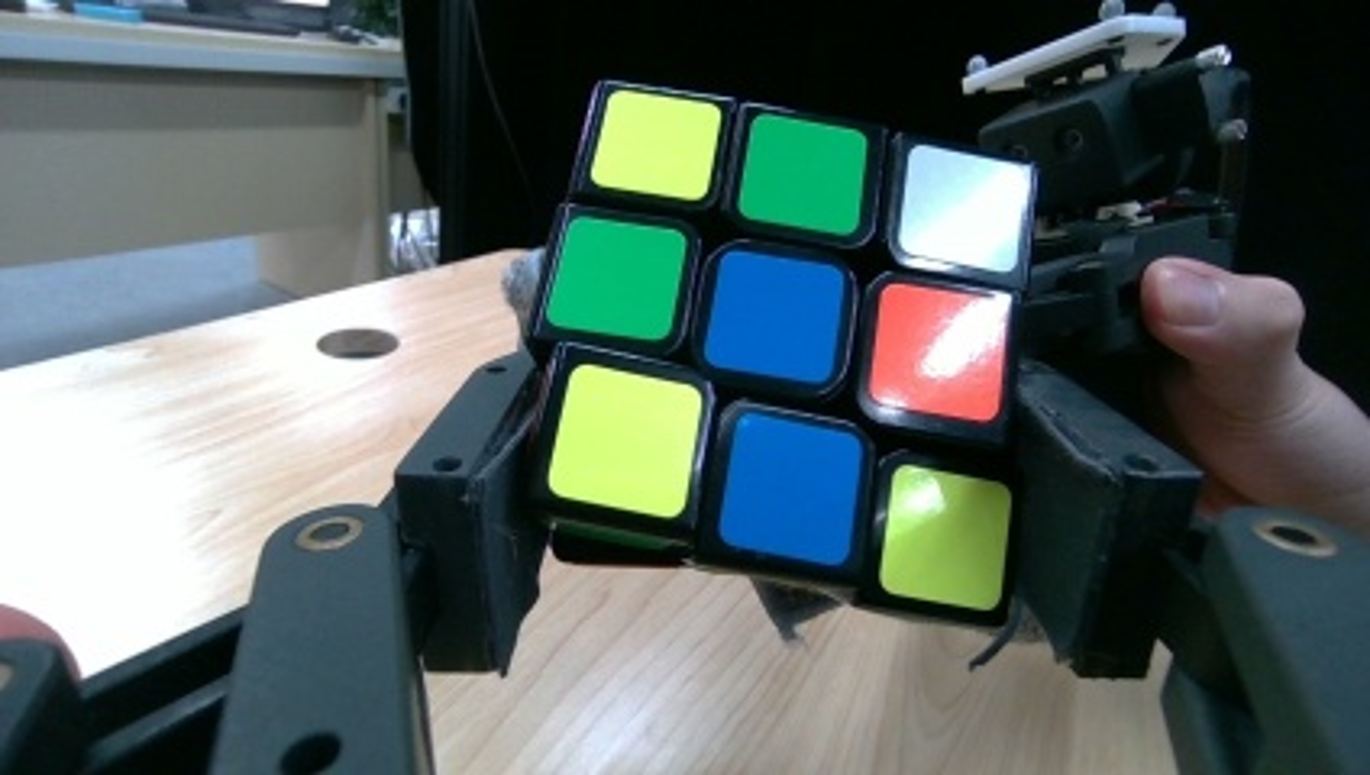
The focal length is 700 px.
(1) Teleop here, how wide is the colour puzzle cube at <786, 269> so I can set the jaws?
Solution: I'd estimate 6 cm.
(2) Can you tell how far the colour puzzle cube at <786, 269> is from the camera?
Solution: Around 8 cm.
